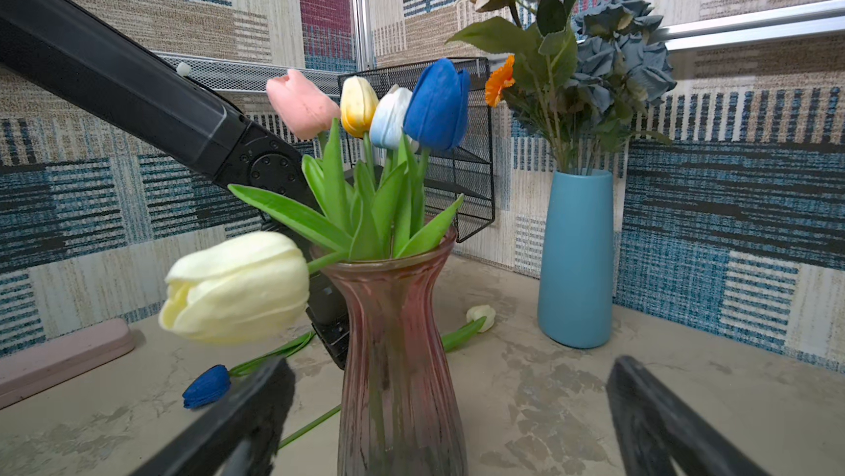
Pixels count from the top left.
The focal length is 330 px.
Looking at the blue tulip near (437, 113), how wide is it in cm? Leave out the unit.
3.1
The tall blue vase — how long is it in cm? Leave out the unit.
21.1
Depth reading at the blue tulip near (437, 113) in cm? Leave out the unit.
17.7
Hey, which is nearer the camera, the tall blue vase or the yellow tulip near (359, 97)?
yellow tulip
